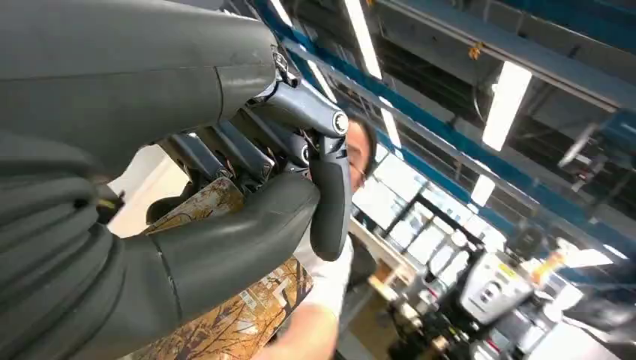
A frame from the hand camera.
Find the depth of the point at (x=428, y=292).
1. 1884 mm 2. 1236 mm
1
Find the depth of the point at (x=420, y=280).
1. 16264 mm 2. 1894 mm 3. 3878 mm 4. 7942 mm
2
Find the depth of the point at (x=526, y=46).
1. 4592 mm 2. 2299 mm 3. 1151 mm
2
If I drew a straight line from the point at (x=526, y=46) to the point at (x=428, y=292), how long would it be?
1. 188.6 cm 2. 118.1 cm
1
